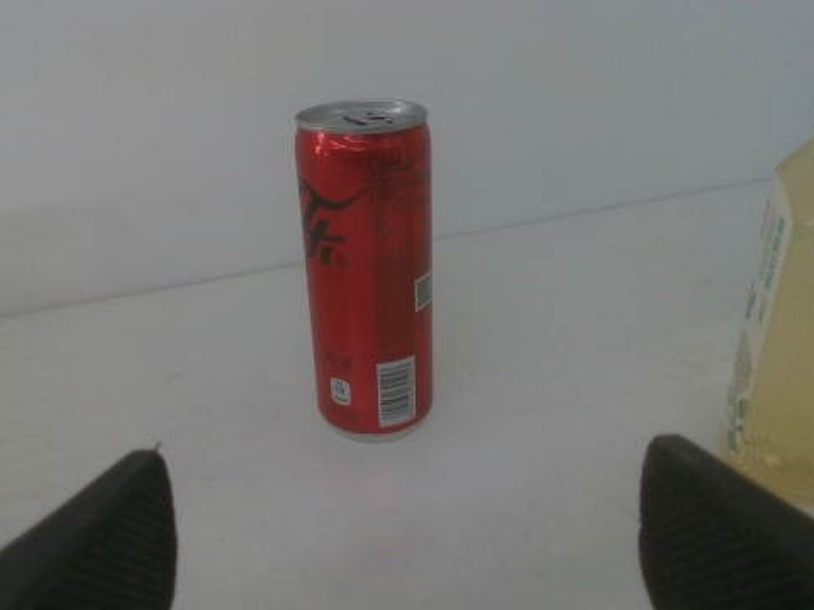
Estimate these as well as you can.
Along the direction of approach, how far does the can lie ahead of the tips? Tell me briefly.

19.1 centimeters forward.

how much do we shift the wrist sideways to center the fingers on the can
Tell me briefly.

0.9 centimeters left to line up with the can.

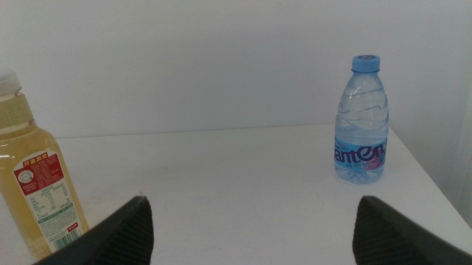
Along the direction of approach, how far does the yellow bottle located at (33, 183) lie ahead of the tips? Tell me briefly.

16.9 centimeters forward.

how much do we shift the wrist sideways to center the fingers on the yellow bottle located at (33, 183)
Reply in plain English.

19.2 centimeters left to line up with the yellow bottle located at (33, 183).

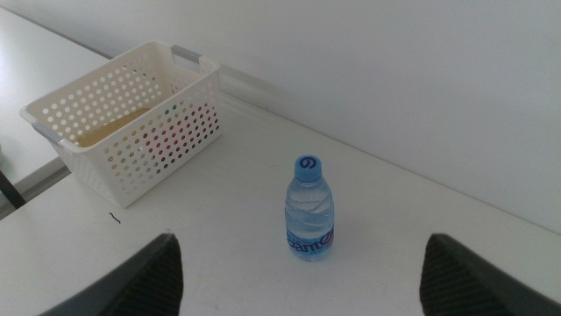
Along the direction of approach, how far does the bottle lie ahead of the tips? Tell me briefly.

31.8 centimeters forward.

how much do we shift the wrist sideways to center the fingers on the bottle
Tell me briefly.

2.8 centimeters right to line up with the bottle.

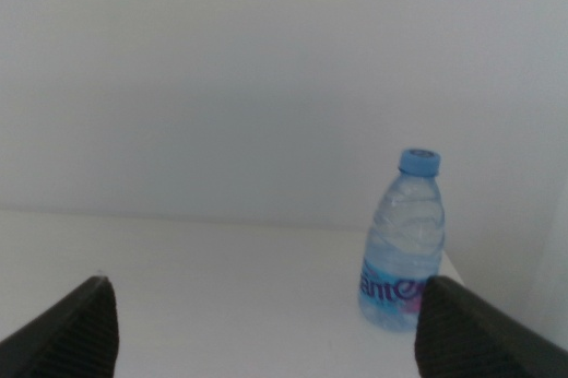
Along the direction of approach, how far does the bottle lie ahead of the tips? Tell me briefly.

27.7 centimeters forward.

how much do we shift the wrist sideways to center the fingers on the bottle
Tell me briefly.

13.0 centimeters right to line up with the bottle.

